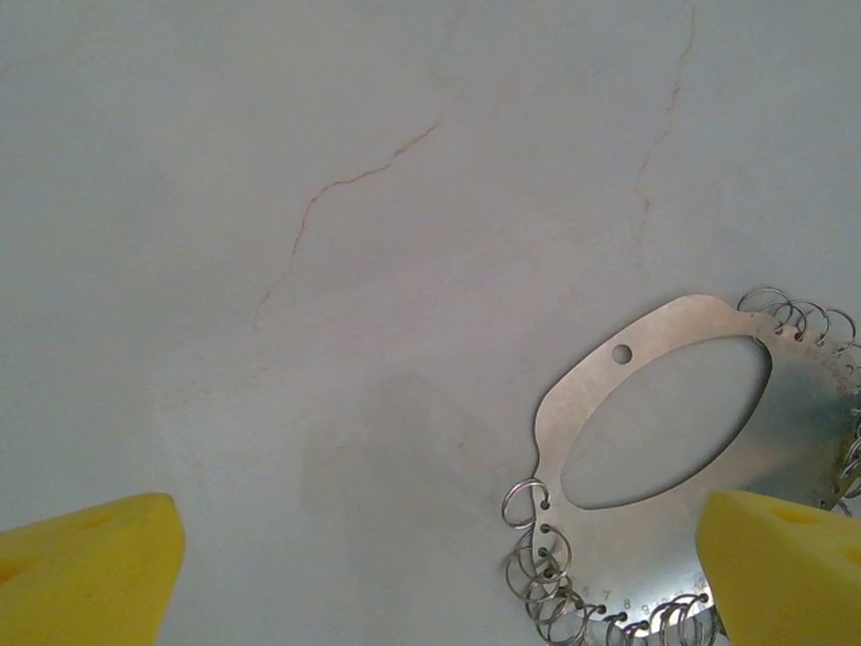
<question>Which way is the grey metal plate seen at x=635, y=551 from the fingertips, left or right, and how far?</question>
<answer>Right 8.7 centimeters.</answer>
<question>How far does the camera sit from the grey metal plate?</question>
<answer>22.8 centimeters.</answer>
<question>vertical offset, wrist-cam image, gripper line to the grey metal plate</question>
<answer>Down 11.6 centimeters.</answer>
